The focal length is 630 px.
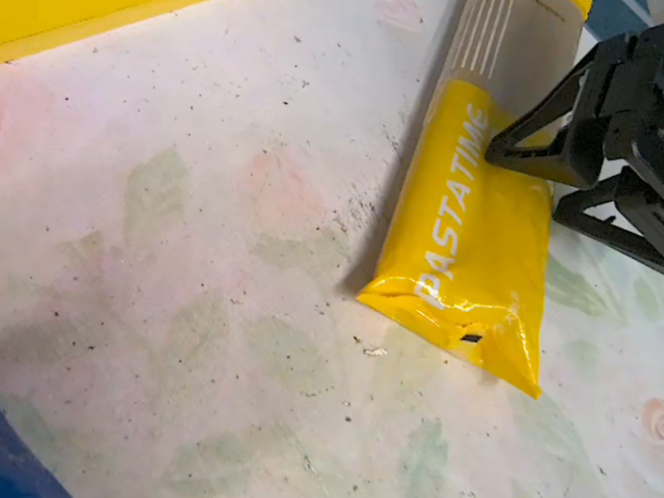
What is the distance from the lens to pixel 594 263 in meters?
0.385

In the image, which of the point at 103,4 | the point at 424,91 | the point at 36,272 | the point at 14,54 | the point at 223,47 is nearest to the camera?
the point at 36,272

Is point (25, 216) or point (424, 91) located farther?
point (424, 91)

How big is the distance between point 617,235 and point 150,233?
204 millimetres

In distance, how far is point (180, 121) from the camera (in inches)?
12.03

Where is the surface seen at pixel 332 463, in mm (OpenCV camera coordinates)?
(-2, 80, 268)

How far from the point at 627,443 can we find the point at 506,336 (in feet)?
0.294

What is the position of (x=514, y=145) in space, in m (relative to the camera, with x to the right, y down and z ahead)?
(0.089, -0.049, 0.328)

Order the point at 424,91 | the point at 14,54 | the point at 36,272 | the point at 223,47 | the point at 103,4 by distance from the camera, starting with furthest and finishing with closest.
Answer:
the point at 424,91 > the point at 223,47 > the point at 103,4 > the point at 14,54 > the point at 36,272

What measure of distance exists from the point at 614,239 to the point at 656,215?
0.084 ft

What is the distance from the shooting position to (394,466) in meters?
0.279

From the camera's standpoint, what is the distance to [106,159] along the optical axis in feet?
0.921

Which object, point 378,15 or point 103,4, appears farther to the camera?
point 378,15

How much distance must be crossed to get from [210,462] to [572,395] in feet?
0.612

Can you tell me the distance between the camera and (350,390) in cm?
28.5

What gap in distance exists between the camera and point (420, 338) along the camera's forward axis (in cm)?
31.1

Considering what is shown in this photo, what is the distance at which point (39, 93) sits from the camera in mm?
279

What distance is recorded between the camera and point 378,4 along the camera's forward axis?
1.345ft

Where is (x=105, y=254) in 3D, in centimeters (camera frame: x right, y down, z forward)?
(-9.8, 0.2, 26.2)

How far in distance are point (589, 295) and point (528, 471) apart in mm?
108

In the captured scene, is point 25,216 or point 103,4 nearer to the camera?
point 25,216

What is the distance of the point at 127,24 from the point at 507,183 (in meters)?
0.214

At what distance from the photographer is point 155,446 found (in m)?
0.240
